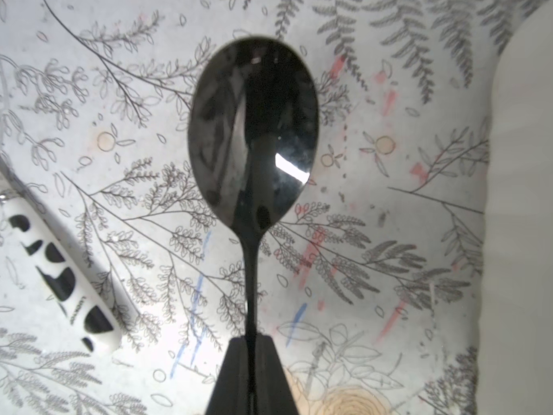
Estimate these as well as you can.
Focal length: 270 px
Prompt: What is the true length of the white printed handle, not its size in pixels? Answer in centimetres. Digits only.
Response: 8

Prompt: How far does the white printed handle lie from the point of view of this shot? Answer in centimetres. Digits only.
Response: 12

